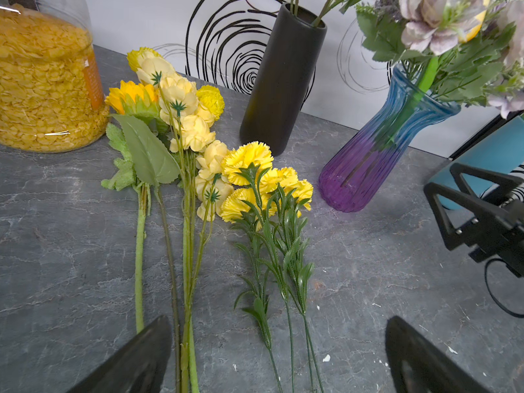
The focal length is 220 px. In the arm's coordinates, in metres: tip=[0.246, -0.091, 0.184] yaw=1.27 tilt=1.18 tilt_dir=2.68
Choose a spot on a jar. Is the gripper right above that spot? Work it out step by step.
Jar: pixel (37, 107)
Spot straight below the gripper: (214, 361)
Gap right in the image ≈ -0.241 m
Gap up in the image ≈ 0.208 m
Image right, in the arm's axes = (cos(yaw), sin(yaw)) = (cos(1.27), sin(1.27)) = (0.296, 0.955)
Image up, in the arm's axes = (-sin(yaw), cos(yaw)) = (-0.955, 0.296)
Move = gap right × image right + gap up × image up = -0.241 × (0.296, 0.955) + 0.208 × (-0.955, 0.296) = (-0.270, -0.169) m
Goal = tip + move = (0.246, -0.091) + (-0.270, -0.169) = (-0.024, -0.260) m
Length of the move = √((-0.270)² + (-0.169)²) = 0.319 m
Lined up (within 0.02 m)? 0.319 ≥ 0.02, so no
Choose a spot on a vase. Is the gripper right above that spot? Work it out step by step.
Vase: pixel (352, 177)
Spot straight below the gripper: (214, 361)
Gap right in the image ≈ 0.176 m
Gap up in the image ≈ 0.240 m
Image right, in the arm's axes = (cos(yaw), sin(yaw)) = (cos(1.27), sin(1.27)) = (0.296, 0.955)
Image up, in the arm's axes = (-sin(yaw), cos(yaw)) = (-0.955, 0.296)
Move = gap right × image right + gap up × image up = 0.176 × (0.296, 0.955) + 0.240 × (-0.955, 0.296) = (-0.177, 0.239) m
Goal = tip + move = (0.246, -0.091) + (-0.177, 0.239) = (0.069, 0.148) m
Length of the move = √((-0.177)² + 0.239²) = 0.297 m
Lined up (within 0.02 m)? 0.297 ≥ 0.02, so no
